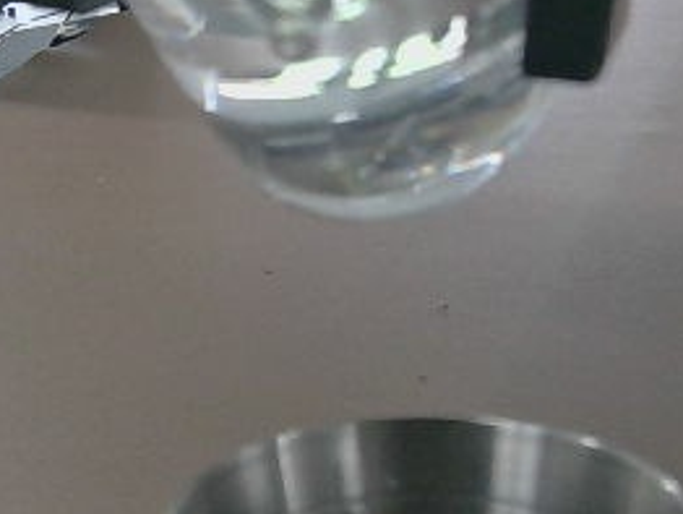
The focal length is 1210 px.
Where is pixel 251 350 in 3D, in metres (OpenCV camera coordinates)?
(-0.040, 0.041, 0.531)

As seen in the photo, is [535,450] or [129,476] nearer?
[535,450]

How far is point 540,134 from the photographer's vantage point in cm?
74.2

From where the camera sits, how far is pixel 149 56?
37.59 inches

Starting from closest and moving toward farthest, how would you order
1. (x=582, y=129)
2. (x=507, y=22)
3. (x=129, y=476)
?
(x=507, y=22) → (x=129, y=476) → (x=582, y=129)

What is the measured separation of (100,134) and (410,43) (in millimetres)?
712

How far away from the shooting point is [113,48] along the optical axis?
38.46 inches

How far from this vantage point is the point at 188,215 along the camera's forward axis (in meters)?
0.670

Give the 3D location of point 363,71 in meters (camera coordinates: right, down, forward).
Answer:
(0.002, -0.017, 0.110)

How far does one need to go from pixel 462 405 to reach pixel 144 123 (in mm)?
400

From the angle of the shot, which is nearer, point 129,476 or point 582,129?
point 129,476

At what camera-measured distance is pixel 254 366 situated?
52.0 cm

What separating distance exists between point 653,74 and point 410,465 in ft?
2.447

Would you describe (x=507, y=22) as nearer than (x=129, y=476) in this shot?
Yes

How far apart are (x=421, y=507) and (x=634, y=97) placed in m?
0.698

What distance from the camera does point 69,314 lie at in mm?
575

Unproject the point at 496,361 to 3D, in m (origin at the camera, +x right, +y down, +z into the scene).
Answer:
(0.065, 0.044, 0.511)

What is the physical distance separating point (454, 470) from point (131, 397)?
39.2 centimetres

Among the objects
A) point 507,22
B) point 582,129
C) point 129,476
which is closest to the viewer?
point 507,22

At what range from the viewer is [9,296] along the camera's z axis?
597 mm

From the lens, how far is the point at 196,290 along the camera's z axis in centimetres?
58.6

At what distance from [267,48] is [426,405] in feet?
1.269

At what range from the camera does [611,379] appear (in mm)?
493
